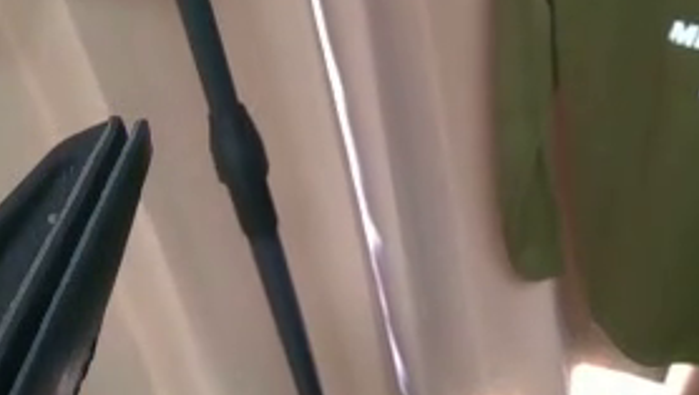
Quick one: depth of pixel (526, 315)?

100.4 centimeters.

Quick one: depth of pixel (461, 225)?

87.9 centimeters.

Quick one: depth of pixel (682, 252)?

64.9 centimeters.

